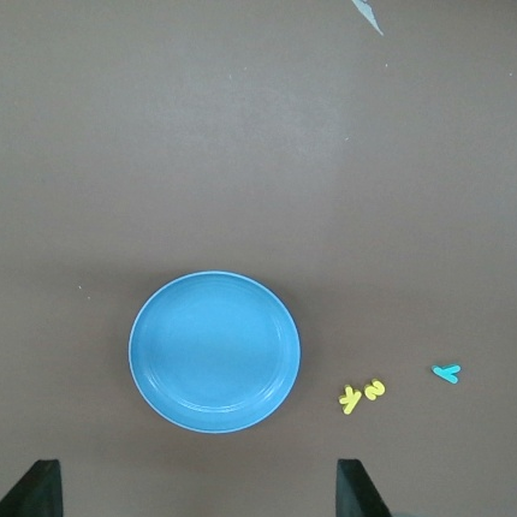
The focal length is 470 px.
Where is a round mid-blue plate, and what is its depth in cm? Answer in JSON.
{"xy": [214, 337], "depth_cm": 55.3}
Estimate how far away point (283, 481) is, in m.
0.603
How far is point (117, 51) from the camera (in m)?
0.486
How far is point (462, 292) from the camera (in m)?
0.549
